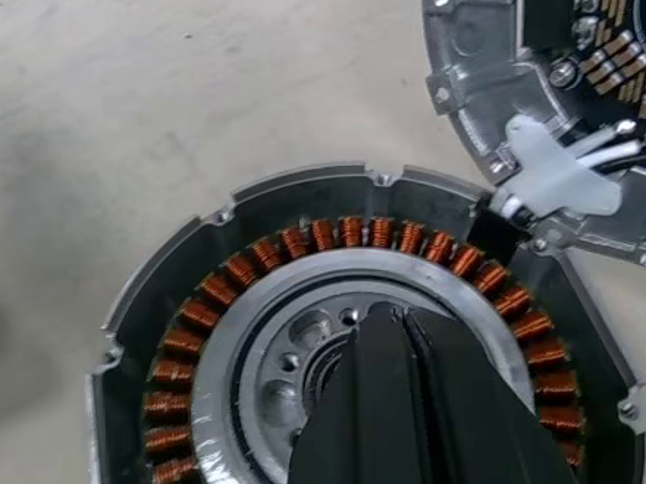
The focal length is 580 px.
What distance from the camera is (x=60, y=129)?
6.58 inches

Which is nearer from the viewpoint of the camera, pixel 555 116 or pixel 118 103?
pixel 555 116

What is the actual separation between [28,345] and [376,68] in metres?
0.122

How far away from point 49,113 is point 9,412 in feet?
0.288

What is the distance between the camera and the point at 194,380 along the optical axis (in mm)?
107

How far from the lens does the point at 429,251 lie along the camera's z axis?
12.1 cm

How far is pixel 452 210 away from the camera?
12.5 cm

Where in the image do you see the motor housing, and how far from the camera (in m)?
(187,338), 0.112 m

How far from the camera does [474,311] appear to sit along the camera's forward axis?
4.42 inches

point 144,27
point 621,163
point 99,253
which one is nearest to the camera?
point 621,163

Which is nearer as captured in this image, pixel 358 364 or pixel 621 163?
pixel 358 364

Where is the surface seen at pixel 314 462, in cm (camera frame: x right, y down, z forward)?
(-0.1, 2.5, 6.5)

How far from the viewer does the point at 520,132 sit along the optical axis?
0.110 metres

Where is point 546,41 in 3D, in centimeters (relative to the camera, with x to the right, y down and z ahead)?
(4.0, -3.6, 10.4)

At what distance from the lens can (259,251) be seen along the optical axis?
0.121m

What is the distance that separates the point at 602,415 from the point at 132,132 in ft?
0.450

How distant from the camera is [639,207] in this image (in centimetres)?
10.5
